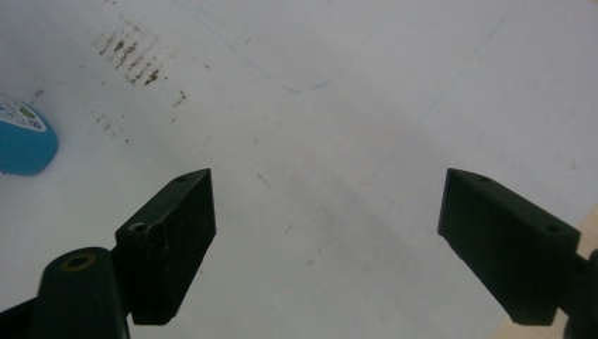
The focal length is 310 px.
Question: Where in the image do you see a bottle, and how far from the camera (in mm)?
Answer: (24,139), 221 mm

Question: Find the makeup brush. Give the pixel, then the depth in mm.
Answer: no makeup brush in this image

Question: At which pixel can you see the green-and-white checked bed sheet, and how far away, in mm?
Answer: green-and-white checked bed sheet not found

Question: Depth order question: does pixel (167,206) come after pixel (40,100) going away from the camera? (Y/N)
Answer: N

